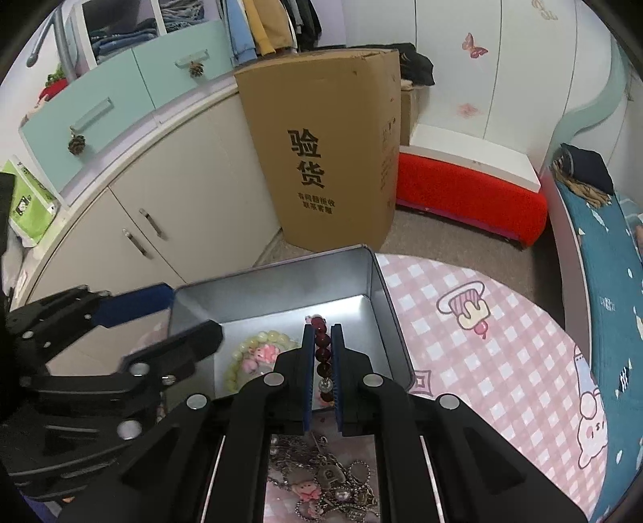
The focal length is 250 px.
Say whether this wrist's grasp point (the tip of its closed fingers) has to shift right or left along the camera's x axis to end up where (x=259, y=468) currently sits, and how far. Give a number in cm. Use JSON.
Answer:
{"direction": "left", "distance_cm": 1.7}

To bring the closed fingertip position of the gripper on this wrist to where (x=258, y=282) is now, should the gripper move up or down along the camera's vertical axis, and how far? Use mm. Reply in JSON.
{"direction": "up", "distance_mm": 28}

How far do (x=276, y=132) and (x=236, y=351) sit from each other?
2.386ft

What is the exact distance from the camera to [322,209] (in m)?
0.92

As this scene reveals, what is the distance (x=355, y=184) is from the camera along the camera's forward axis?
76.0cm

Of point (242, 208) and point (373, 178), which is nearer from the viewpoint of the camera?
point (373, 178)

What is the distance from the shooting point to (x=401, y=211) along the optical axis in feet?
4.07

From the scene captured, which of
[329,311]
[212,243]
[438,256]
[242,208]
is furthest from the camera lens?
[438,256]

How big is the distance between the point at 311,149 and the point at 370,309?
2.148ft

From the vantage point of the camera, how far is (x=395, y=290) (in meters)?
0.21

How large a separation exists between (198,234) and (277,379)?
0.78 meters

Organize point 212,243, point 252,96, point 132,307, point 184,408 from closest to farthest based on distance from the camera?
point 184,408, point 132,307, point 252,96, point 212,243

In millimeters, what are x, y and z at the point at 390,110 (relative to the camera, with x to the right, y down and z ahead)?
(205, -481, 620)

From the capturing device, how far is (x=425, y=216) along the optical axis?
3.930 feet

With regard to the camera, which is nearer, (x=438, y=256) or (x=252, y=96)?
(x=252, y=96)

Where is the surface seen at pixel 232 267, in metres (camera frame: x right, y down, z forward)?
(-0.363, -0.009, 0.949)

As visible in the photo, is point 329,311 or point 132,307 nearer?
point 132,307

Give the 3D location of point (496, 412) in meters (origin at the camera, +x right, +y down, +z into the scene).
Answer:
(0.135, 0.111, 0.133)

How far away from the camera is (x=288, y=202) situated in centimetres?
97.0

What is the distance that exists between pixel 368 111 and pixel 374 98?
0.128ft

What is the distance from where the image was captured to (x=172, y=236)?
640mm

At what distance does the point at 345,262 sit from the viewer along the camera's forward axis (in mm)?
168

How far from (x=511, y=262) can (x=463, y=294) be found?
1.12 meters

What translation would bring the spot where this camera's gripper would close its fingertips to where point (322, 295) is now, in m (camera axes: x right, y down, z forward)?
(-0.002, -0.016, 0.070)

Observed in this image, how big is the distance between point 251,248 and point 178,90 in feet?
2.31

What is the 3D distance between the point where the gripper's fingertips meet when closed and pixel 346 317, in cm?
7.4

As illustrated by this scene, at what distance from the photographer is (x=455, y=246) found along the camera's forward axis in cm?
107.2
